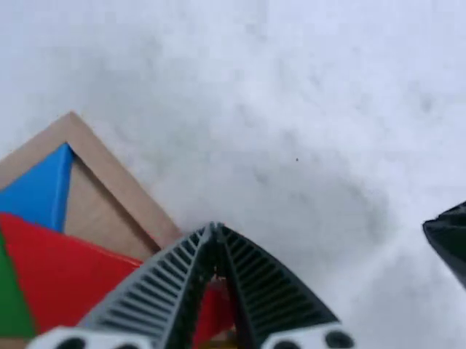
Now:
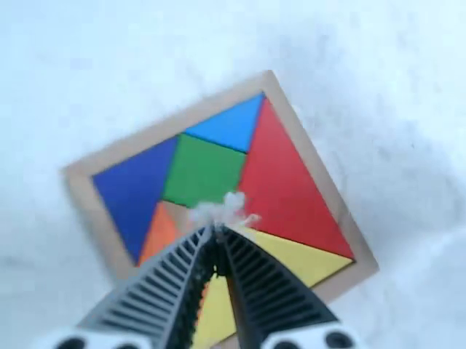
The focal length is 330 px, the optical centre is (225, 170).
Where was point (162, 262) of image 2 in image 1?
on the gripper
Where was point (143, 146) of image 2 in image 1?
out of view
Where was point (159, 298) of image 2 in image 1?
on the gripper
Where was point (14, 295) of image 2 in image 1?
out of view
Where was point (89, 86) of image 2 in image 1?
out of view
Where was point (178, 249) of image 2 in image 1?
on the gripper
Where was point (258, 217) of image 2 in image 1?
hidden
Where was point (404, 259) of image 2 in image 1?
hidden
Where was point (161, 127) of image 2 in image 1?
out of view
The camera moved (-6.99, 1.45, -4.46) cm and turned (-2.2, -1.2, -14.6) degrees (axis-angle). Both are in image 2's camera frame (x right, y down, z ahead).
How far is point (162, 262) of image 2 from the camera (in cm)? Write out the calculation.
In image 1: it moves with the camera, so can't triangulate
Depth ≈ 10.6 cm
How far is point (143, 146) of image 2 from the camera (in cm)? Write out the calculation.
In image 1: out of view, so can't triangulate
Depth ≈ 15.9 cm
